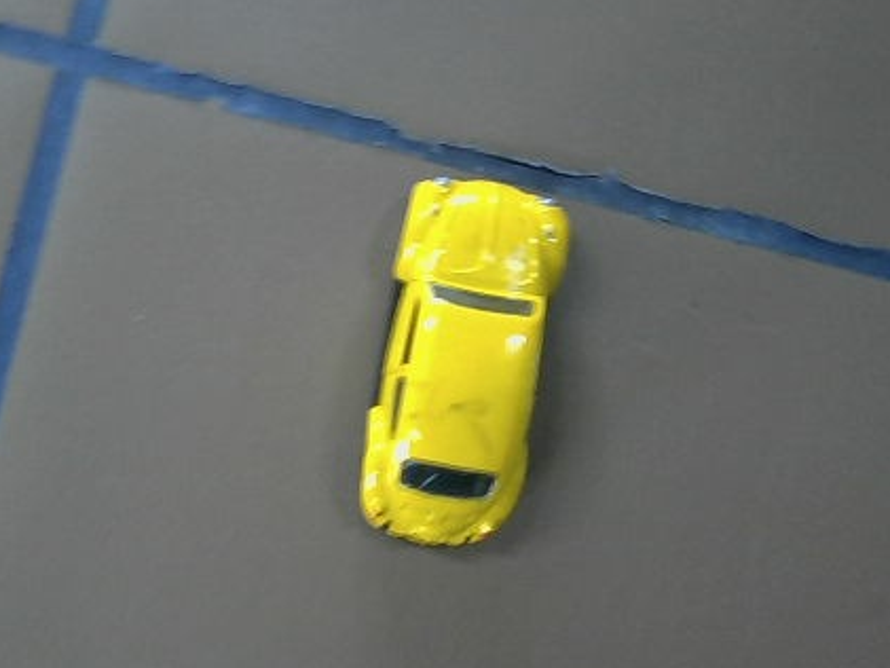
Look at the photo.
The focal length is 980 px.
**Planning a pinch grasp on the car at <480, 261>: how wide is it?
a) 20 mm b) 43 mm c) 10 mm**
b)

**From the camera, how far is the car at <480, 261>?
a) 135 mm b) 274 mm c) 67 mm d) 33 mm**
b)

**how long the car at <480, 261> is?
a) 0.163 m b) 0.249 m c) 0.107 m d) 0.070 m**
c)

